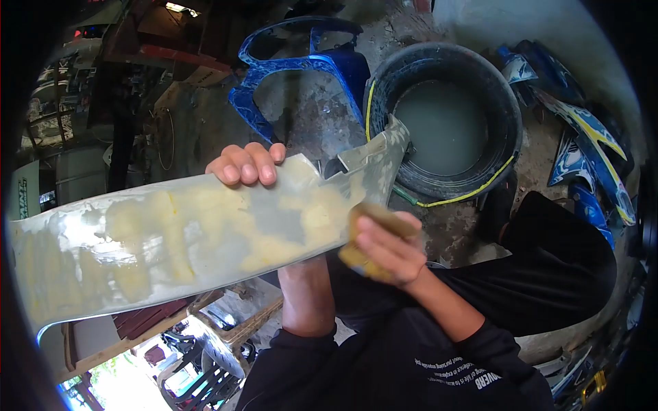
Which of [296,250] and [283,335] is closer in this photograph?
[296,250]

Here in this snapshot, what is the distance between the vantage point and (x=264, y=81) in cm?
77.0

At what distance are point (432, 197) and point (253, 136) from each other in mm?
777

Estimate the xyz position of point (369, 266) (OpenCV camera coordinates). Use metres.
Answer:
(0.039, 0.057, 0.216)

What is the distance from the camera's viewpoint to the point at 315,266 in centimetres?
20.4

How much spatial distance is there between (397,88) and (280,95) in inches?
20.26

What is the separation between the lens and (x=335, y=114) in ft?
2.19

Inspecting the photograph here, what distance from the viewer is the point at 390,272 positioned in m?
0.22

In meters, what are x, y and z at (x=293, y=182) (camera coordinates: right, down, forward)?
(-0.034, -0.026, 0.181)

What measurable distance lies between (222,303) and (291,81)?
1.46m

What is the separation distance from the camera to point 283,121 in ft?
2.52

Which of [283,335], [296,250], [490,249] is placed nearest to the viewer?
[296,250]

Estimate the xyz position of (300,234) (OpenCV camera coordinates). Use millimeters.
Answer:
(-27, 18, 172)

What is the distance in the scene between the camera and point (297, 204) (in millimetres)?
178

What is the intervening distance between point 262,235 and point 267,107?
82.4 centimetres

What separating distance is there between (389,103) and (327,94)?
1.011ft

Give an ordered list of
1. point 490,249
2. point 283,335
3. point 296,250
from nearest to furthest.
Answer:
point 296,250
point 283,335
point 490,249

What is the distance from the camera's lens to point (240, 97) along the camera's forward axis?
0.52 meters

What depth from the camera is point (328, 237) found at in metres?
0.19

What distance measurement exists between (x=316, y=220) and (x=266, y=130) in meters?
0.58

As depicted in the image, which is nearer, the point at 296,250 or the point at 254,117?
the point at 296,250

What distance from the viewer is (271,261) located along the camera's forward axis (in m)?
0.15
